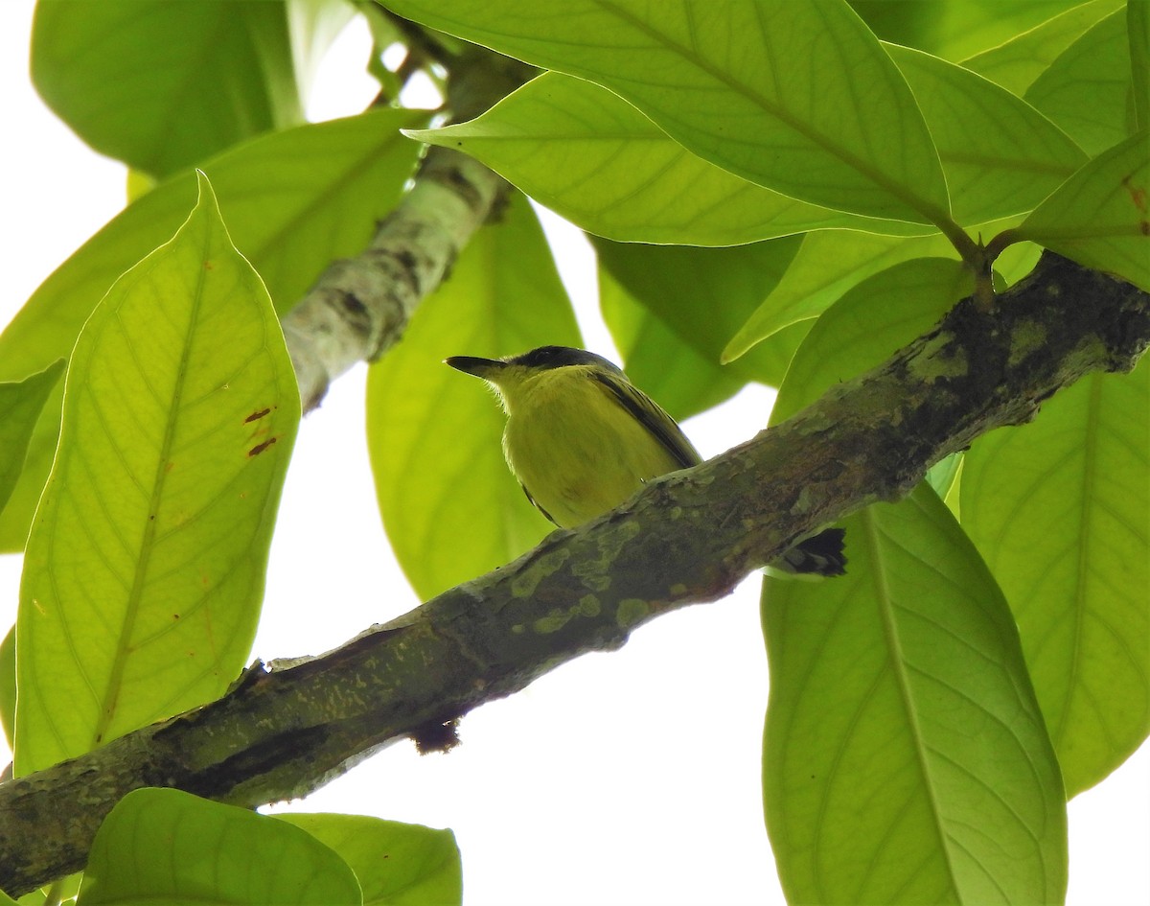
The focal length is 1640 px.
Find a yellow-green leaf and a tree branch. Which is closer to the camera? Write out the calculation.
Yellow-green leaf: at (153, 498), depth ≈ 33.0 cm
Tree branch: at (402, 243), depth ≈ 44.1 cm
Compare the depths: 33.0 < 44.1
Answer: yellow-green leaf
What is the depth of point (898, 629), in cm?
36.1
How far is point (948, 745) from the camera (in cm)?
35.7
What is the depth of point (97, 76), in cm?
48.3
